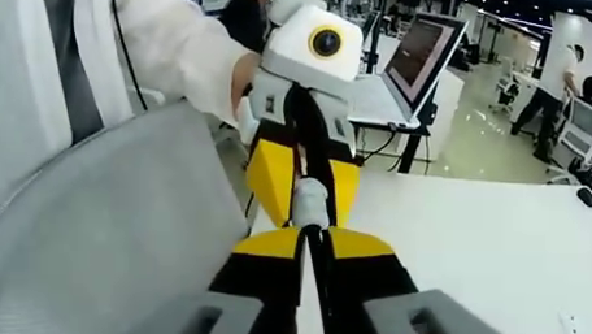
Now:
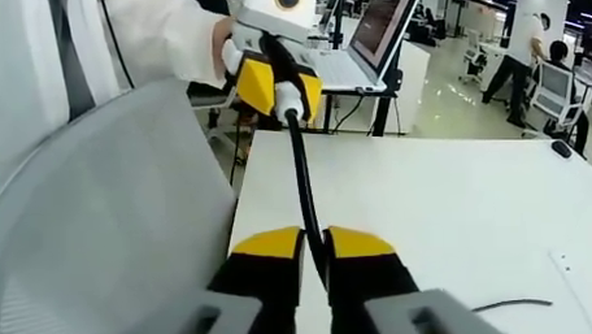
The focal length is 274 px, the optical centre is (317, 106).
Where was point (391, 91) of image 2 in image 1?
[424, 128]
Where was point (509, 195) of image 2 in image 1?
[530, 246]
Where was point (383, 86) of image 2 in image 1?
[417, 123]
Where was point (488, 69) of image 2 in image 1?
[519, 100]
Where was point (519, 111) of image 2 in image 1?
[547, 146]
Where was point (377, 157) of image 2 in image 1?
[403, 194]
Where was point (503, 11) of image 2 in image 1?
[537, 39]
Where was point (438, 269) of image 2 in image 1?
hidden
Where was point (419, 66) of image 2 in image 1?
[453, 95]
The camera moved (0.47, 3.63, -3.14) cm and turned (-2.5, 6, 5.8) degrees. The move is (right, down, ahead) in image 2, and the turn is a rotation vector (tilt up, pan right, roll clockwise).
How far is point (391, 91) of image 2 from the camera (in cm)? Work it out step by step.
In image 1: (424, 128)
Lens distortion: too large to triangulate
Depth by eye ≈ 62.9 cm
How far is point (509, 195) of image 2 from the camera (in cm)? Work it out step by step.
In image 1: (530, 246)
Lens distortion: too large to triangulate
Depth by eye ≈ 49.6 cm
